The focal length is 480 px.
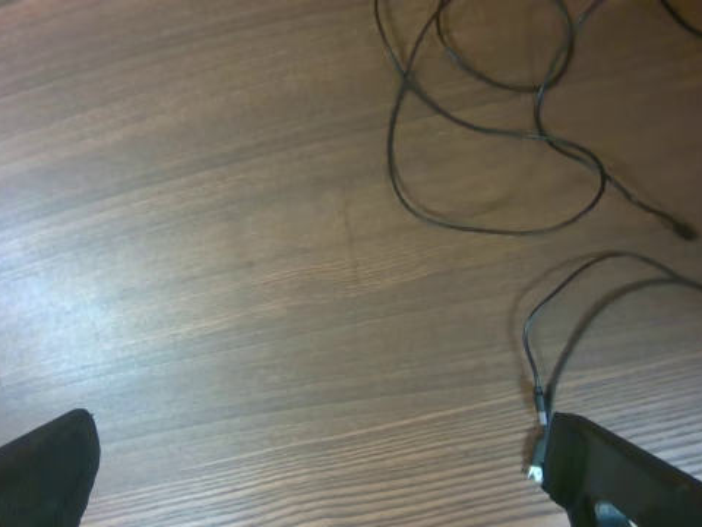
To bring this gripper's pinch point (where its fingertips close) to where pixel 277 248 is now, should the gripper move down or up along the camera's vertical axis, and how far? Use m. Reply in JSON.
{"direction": "up", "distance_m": 0.049}

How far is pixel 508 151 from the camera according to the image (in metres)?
0.44

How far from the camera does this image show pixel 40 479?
7.4cm

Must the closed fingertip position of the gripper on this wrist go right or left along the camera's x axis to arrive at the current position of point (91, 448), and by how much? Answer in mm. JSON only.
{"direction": "left", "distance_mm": 47}

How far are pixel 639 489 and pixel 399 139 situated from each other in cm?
40.6

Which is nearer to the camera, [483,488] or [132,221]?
[483,488]

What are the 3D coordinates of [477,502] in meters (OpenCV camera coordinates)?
(0.112, 0.213, 0.427)

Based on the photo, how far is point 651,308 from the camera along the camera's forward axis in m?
0.43

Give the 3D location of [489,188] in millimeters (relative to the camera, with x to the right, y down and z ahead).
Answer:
(126, -69, 441)

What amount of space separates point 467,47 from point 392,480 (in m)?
0.41

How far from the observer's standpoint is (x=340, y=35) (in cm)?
45.8

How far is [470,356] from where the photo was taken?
434mm

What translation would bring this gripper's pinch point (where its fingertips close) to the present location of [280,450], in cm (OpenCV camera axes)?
(-6.2, 13.9, 34.4)

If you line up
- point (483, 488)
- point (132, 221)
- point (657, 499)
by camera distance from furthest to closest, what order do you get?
point (132, 221), point (483, 488), point (657, 499)

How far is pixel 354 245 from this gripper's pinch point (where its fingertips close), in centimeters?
35.4

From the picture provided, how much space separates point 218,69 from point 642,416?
50.7cm

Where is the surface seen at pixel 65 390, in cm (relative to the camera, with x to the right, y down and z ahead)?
(-28.3, 12.5, 45.3)

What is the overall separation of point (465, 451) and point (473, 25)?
0.39m

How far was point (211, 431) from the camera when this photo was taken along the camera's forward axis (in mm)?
443

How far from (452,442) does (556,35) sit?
0.39 meters

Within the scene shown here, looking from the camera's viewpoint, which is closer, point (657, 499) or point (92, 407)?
point (657, 499)

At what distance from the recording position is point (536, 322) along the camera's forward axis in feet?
1.42

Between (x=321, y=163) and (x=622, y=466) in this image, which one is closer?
(x=622, y=466)

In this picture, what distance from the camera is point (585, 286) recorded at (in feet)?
1.42

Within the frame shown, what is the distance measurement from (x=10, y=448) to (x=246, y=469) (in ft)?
1.33

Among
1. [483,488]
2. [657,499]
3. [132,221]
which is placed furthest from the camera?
[132,221]

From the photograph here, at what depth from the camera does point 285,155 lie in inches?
17.88
